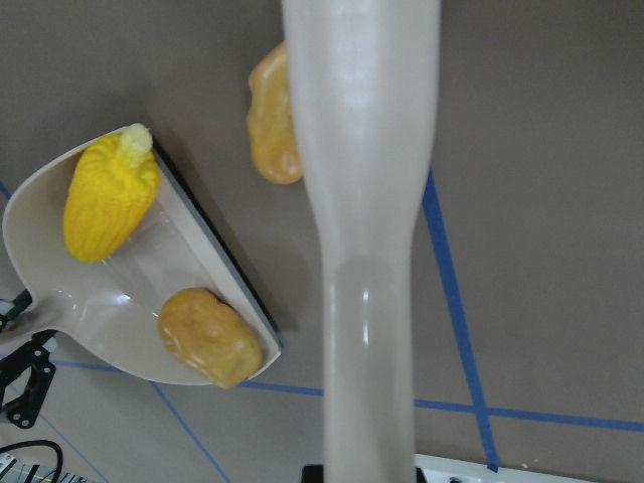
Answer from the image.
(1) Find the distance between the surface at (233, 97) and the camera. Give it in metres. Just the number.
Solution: 0.280
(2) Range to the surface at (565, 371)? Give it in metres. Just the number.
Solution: 0.317
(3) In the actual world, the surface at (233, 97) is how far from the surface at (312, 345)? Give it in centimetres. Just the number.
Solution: 22.2
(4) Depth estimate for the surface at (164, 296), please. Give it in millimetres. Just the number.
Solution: 431
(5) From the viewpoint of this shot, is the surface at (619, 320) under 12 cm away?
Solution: no
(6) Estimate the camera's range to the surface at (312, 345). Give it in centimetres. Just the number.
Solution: 40.5
